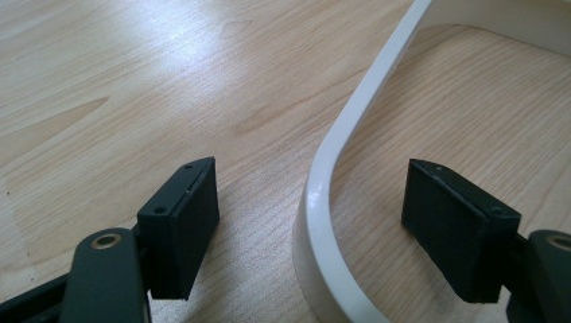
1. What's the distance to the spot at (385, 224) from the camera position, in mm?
about 104 mm
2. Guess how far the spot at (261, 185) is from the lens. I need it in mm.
about 112 mm
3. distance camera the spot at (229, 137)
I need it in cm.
about 12.3 cm
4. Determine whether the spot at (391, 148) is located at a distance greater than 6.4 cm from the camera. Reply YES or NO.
YES
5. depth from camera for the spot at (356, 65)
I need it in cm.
about 14.4 cm
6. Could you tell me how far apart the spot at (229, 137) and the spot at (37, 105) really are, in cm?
about 9.1 cm
